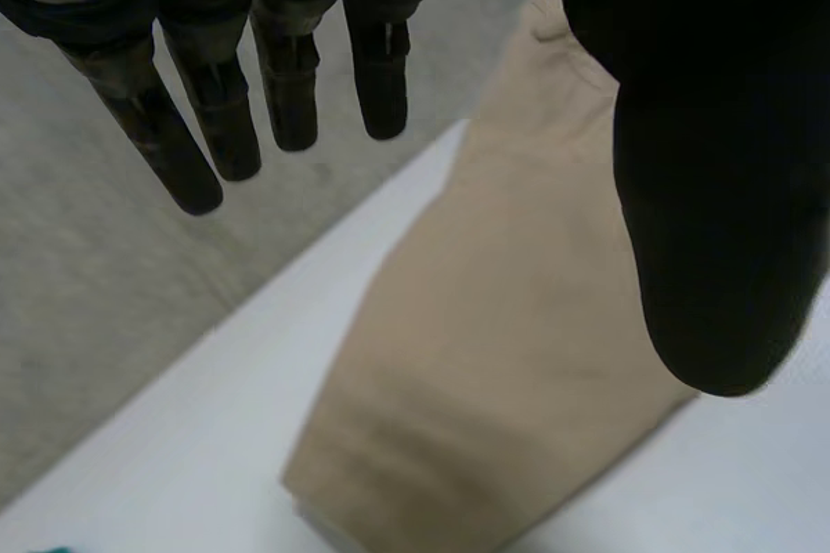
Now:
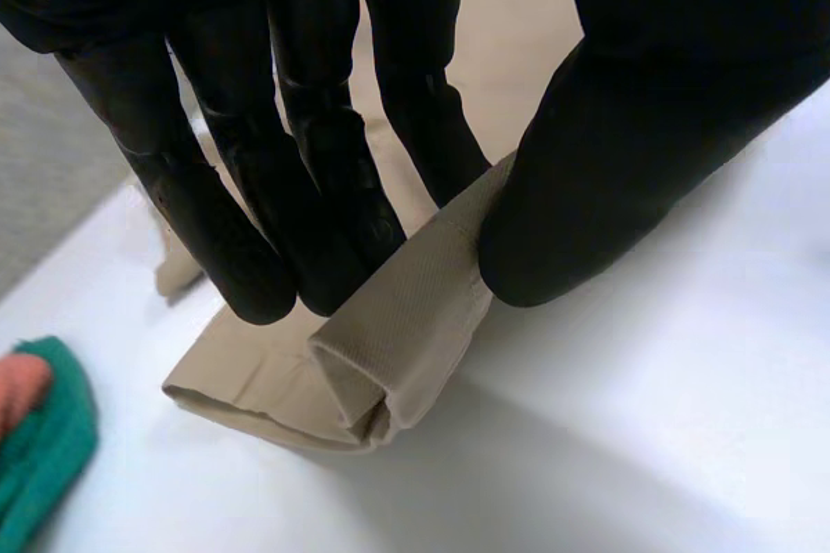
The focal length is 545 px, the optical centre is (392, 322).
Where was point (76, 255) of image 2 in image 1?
[104, 442]
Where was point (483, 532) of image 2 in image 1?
out of view
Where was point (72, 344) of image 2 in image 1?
out of view
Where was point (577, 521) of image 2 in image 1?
out of view
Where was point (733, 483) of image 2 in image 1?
out of view
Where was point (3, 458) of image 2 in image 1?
out of view
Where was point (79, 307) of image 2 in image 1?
[95, 507]
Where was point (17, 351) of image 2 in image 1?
out of view
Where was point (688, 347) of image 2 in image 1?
out of view
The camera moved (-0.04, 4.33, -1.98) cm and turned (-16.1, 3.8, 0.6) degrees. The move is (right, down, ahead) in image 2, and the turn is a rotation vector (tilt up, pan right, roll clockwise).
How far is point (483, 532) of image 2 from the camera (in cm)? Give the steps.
In image 1: out of view, so can't triangulate
Depth ≈ 19.5 cm
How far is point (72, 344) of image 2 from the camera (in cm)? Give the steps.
In image 1: out of view, so can't triangulate
Depth ≈ 44.8 cm
